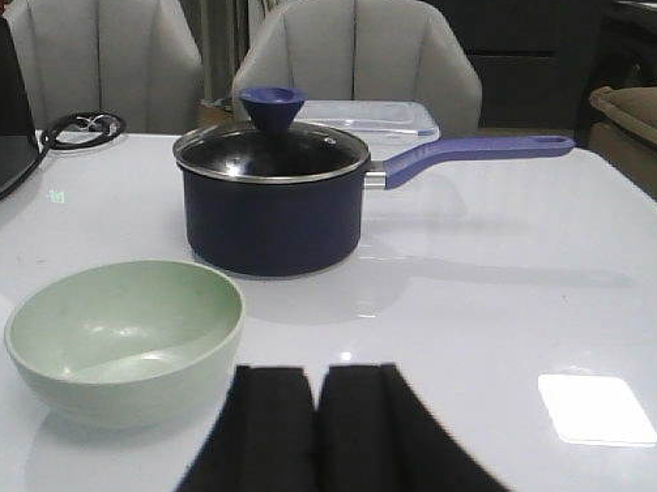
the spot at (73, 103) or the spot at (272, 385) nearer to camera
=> spot at (272, 385)
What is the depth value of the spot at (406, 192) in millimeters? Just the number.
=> 729
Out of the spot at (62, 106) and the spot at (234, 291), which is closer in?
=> spot at (234, 291)
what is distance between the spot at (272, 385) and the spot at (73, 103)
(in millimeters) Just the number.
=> 1553
